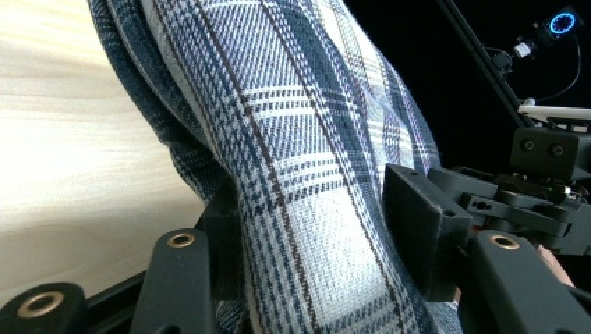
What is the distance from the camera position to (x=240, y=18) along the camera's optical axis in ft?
0.232

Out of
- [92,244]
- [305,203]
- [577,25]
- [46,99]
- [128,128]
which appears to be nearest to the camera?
[305,203]

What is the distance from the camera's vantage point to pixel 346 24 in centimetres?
14.0

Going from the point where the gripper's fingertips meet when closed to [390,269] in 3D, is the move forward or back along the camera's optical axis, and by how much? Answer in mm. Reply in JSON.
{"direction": "back", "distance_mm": 43}

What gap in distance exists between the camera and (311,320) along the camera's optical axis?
0.204ft

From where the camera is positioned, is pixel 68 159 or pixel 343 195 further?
pixel 68 159

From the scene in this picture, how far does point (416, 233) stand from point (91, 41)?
0.312 metres

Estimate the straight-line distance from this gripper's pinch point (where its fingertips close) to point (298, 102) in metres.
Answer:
0.049

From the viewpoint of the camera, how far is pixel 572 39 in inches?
34.31

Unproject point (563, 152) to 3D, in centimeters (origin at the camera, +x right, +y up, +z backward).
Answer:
(17.0, 0.9, -19.0)

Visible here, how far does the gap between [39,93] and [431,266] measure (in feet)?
0.872

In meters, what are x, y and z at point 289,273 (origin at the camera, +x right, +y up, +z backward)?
(-0.001, -0.022, -0.064)

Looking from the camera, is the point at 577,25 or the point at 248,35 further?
the point at 577,25

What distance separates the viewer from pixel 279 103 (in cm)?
7.0

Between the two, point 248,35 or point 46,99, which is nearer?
point 248,35

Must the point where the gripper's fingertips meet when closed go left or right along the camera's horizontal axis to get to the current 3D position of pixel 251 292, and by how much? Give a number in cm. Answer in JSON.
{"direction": "left", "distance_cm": 2.0}

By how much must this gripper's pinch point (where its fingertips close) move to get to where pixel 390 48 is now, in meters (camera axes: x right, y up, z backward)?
(0.357, 0.467, -1.046)

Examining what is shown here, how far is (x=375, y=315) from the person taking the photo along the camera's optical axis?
65 millimetres

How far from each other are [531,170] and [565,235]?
0.071 m

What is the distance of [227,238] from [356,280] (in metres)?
0.031

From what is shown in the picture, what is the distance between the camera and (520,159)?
0.216 m

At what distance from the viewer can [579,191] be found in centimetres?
18.7

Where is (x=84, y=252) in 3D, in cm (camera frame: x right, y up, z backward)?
(-13.1, -5.3, -18.6)

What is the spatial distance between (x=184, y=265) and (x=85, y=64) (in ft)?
0.874

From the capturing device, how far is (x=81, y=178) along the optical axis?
0.206 m

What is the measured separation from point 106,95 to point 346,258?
264 millimetres

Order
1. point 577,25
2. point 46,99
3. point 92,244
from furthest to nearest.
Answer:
point 577,25, point 46,99, point 92,244
